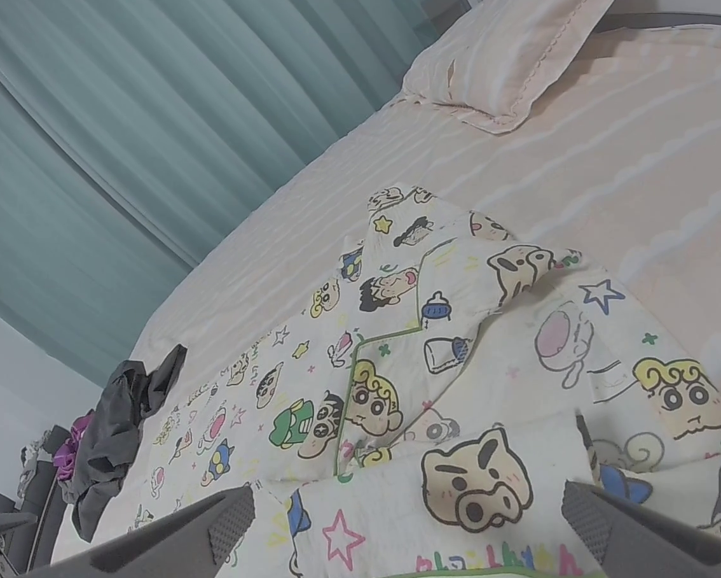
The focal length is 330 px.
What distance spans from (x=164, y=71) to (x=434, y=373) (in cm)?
173.9

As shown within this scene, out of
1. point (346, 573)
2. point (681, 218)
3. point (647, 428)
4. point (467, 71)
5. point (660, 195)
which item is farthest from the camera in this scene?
point (467, 71)

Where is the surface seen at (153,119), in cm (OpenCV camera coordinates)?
(-97.9, -80.2, 135.6)

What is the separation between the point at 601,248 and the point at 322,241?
0.405m

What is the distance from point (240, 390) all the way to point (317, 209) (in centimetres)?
41.2

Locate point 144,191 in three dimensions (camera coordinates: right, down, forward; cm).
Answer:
(-111.2, -51.2, 153.3)

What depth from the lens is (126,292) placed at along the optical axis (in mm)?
1829

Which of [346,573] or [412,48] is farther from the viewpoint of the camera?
[412,48]

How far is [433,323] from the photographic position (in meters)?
0.203

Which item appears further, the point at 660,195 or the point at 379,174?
the point at 379,174

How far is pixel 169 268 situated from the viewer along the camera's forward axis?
1774mm

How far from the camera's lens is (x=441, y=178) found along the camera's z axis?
0.401 meters

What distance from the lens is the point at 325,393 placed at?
0.250m

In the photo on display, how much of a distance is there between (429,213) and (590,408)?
266mm

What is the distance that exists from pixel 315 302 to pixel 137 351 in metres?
1.289

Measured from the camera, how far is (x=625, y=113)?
0.259m

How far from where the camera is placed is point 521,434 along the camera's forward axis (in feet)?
0.370

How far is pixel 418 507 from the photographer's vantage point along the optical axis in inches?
5.04

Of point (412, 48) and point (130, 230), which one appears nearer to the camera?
point (412, 48)

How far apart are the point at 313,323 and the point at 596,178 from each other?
1.019 feet

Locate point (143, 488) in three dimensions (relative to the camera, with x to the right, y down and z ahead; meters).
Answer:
(-0.336, 0.284, 0.394)

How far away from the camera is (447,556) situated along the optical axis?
0.111 m

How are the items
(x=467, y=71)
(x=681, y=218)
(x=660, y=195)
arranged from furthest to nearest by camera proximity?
1. (x=467, y=71)
2. (x=660, y=195)
3. (x=681, y=218)
